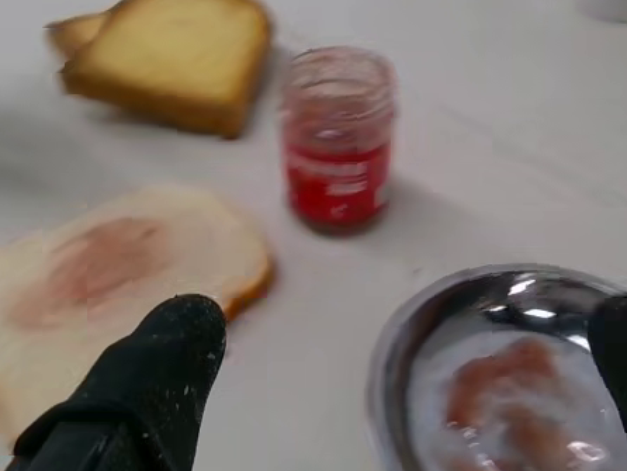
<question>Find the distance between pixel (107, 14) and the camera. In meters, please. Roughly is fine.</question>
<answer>0.42 meters</answer>
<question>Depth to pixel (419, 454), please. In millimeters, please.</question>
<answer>203 millimeters</answer>
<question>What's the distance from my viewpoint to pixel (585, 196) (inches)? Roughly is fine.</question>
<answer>13 inches</answer>
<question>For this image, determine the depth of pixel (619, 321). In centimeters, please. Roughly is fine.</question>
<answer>9 centimeters</answer>
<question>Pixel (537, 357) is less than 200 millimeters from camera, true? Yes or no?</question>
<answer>No</answer>
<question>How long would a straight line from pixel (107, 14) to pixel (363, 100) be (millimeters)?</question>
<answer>249 millimeters</answer>
